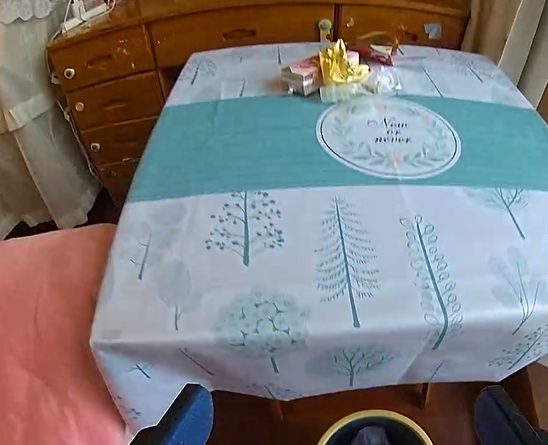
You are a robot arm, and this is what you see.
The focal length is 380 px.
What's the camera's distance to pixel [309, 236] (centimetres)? 39.9 centimetres.
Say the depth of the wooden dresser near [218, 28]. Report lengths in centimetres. 92.4 centimetres.
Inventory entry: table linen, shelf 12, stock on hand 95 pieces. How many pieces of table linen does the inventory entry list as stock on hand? The entry lists 95 pieces on hand.
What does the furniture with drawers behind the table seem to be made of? It seems to be made of wood.
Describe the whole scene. A table covered with a white and teal cloth printed with trees stands in front of wooden furniture with drawers. A few small items, including something shiny and gold, sit near the far edge of the table. There is a pink surface to the left, pale curtains at the sides, and dark gripper tips at the bottom of the view.
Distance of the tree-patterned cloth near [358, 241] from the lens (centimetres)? 38.8 centimetres.
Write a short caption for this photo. Small clutter on a covered table
